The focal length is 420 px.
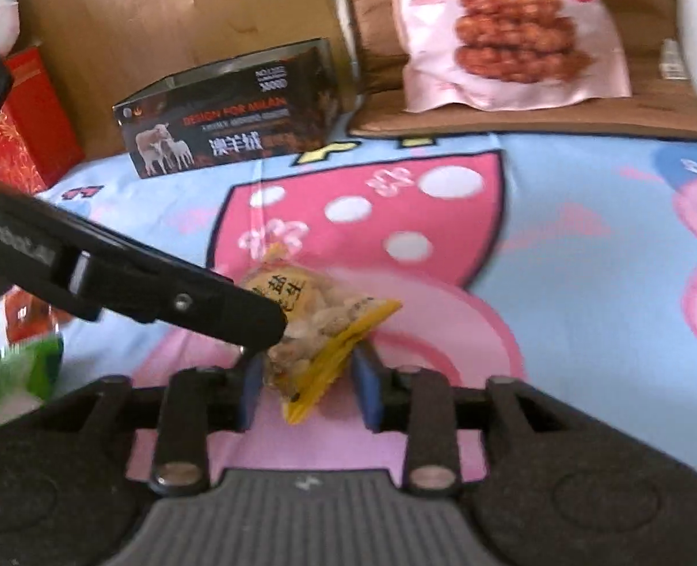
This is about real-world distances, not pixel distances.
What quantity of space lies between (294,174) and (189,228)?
89mm

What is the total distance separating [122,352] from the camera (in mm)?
203

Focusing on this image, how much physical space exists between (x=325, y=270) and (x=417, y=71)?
23.6cm

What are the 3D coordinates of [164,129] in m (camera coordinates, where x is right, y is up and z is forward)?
(-0.169, 0.141, 0.352)

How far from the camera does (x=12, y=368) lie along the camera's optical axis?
178 mm

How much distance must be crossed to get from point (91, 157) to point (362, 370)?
2.045ft

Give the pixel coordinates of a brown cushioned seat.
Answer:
(673, 111)

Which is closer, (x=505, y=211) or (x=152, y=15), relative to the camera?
(x=505, y=211)

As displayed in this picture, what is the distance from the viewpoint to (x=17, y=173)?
1.472 feet

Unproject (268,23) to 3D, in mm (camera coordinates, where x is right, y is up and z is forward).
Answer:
(-83, 284, 402)

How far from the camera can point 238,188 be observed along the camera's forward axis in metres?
0.317

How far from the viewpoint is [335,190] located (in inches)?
11.11

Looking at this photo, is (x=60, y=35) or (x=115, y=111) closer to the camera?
(x=115, y=111)

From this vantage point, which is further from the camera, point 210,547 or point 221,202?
point 221,202

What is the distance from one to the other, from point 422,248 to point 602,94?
26.1 centimetres

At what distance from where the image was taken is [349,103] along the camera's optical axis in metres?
0.434

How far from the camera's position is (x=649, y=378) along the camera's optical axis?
0.439 ft

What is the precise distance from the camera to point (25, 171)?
1.470 feet
